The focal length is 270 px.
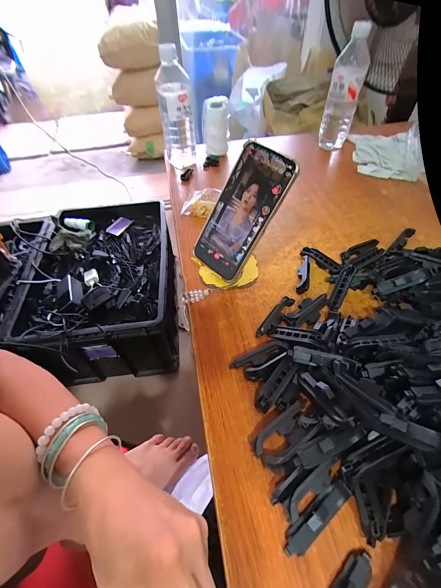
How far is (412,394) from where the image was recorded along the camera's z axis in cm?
24.1

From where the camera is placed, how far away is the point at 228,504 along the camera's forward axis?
0.243 metres

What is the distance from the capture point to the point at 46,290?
2.796ft

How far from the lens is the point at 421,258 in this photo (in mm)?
385

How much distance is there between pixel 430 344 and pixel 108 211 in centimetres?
111.2

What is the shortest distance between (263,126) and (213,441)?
3.263ft

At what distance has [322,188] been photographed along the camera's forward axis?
1.987 ft

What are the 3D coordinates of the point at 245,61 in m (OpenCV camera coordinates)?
(0.123, -1.131, 1.323)

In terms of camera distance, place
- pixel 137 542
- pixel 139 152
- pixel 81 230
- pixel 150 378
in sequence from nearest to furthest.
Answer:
1. pixel 137 542
2. pixel 150 378
3. pixel 81 230
4. pixel 139 152

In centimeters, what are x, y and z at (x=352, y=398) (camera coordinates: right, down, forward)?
(12.4, 9.9, 25.6)

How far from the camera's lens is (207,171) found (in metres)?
0.651

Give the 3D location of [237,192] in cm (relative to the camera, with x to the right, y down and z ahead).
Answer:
(2.2, -13.2, 35.3)

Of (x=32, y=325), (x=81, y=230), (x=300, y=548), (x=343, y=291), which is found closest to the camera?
(x=300, y=548)

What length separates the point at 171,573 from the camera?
0.149m

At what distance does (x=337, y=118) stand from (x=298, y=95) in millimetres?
490

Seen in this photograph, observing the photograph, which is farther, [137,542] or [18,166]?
[18,166]

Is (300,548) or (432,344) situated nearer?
(300,548)

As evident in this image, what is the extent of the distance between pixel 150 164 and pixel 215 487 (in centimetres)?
200.5

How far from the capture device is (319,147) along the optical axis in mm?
723

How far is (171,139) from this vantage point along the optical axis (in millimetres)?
602

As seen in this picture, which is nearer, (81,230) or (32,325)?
(32,325)

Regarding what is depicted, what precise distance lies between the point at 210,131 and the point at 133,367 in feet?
2.457

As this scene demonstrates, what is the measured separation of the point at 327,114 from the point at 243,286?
1.855 ft
